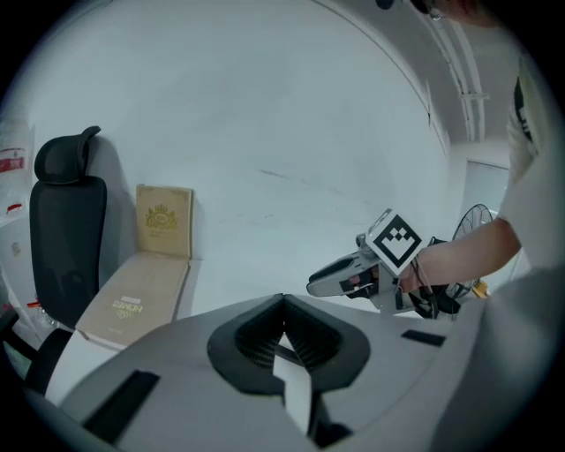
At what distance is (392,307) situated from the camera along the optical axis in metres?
0.162

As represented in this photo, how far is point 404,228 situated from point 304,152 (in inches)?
14.66

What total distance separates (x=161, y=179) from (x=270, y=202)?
13.36 inches

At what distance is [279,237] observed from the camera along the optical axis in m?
0.469

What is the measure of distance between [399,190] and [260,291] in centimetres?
93.2

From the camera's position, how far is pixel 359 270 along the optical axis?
0.176 metres

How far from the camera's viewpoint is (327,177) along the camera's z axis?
18.07 inches

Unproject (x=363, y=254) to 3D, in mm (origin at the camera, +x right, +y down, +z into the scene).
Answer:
(135, 47, 199)

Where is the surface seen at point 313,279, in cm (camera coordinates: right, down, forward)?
(6.0, 10.0, 23.7)

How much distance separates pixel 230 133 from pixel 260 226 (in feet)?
0.976

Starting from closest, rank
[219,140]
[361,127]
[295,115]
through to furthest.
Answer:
[219,140] → [295,115] → [361,127]

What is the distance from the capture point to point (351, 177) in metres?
0.498

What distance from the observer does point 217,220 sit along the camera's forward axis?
0.383 m

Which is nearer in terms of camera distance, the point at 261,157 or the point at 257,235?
the point at 261,157

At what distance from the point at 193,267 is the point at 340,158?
2.075 feet

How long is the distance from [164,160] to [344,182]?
0.620m

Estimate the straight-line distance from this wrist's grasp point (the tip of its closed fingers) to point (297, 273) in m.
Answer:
0.381

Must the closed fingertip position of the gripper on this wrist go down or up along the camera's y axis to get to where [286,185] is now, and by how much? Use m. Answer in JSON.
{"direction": "up", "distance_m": 0.186}

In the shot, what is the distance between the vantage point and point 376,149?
0.501 meters

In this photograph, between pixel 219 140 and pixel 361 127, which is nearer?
pixel 219 140

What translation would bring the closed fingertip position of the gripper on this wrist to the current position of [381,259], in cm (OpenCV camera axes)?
(12.6, -0.8, 4.3)

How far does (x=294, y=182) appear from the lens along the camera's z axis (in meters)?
0.426

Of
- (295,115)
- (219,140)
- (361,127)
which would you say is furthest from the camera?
(361,127)

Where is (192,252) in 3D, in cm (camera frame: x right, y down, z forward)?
(-29.3, 8.3, 38.2)

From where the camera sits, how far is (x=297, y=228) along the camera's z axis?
18.99 inches

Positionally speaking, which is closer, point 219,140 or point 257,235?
point 219,140

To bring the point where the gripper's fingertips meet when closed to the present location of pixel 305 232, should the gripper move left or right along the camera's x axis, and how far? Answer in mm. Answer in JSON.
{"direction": "right", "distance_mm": 79}
